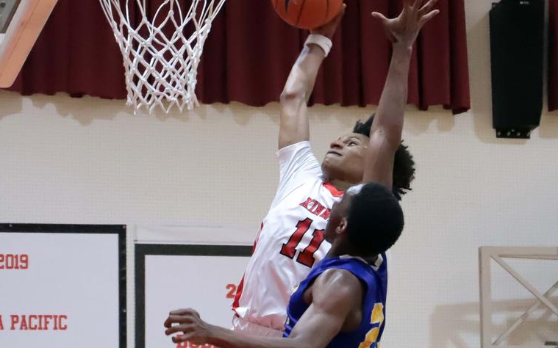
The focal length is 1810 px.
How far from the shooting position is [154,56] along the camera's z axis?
829cm

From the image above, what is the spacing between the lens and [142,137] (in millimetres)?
12043

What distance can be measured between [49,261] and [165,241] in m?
0.82

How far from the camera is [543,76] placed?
13.0m

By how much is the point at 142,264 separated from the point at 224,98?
1257 mm

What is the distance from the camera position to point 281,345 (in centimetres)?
494

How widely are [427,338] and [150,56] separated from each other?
110 inches

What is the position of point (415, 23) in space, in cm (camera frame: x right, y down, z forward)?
(49, -54, 649)

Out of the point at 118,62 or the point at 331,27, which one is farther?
the point at 118,62

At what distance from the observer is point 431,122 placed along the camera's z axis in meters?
12.9

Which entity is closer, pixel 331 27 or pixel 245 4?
pixel 331 27

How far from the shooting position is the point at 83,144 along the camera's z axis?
11879 mm

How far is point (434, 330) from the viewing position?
12504mm

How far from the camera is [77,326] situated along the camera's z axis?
1149 cm

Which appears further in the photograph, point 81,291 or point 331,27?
point 81,291

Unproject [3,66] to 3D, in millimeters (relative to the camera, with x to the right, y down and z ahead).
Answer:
(-1176, -459, 7698)

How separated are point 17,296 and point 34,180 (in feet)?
2.61

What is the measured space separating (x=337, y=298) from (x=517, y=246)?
7261 millimetres

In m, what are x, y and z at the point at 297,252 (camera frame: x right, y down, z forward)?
(0.07, 0.30, 7.00)

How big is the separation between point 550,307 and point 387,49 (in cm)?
216

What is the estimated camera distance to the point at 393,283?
12.4 meters
